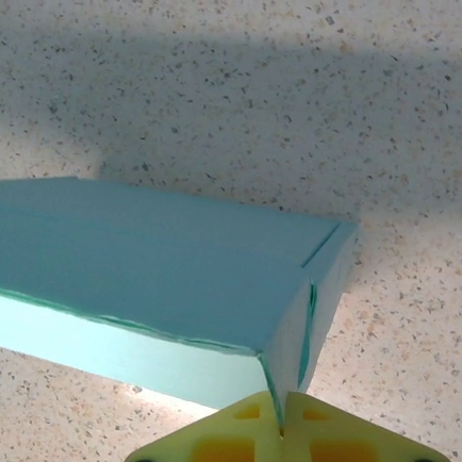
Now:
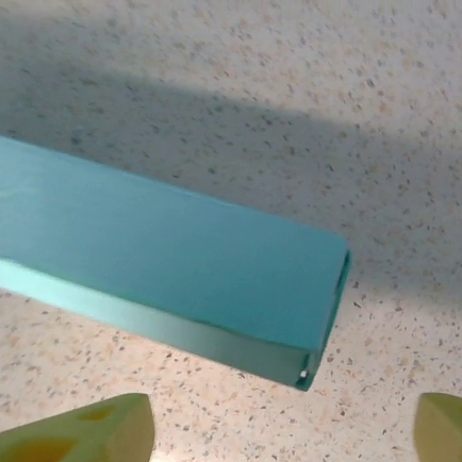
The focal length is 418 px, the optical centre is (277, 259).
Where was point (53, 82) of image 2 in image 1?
[28, 52]
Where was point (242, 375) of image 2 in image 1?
hidden
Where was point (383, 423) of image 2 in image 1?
[343, 373]
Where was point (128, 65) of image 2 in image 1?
[92, 27]
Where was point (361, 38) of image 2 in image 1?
out of view
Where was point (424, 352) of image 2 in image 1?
[384, 306]
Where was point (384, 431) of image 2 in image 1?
[344, 381]
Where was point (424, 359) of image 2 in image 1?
[384, 313]
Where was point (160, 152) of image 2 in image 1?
[127, 115]
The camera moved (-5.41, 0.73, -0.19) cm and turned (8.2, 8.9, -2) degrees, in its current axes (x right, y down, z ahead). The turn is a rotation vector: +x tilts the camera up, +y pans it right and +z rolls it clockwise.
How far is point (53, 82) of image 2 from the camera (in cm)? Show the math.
Match in image 1: (28, 52)
Lens distortion: small
With the camera's turn undone = (28, 52) rotated by (-8.2, -8.9, 2) degrees = (-43, 94)
Shift in x = -43 − 53 = -96 px
Pixels from centre = -43 − 277 = -320 px
Depth = (focal length × move right − pixels from centre × move ahead) / shift = (418 × (-5.41) − (-320) × (-0.19)) / (-96) = (-2261.38 − 60.8) / (-96) = -2322.18 / (-96) = 24.2 cm
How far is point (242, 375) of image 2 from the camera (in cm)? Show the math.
Match in image 1: hidden, so can't triangulate
Depth ≈ 21.4 cm
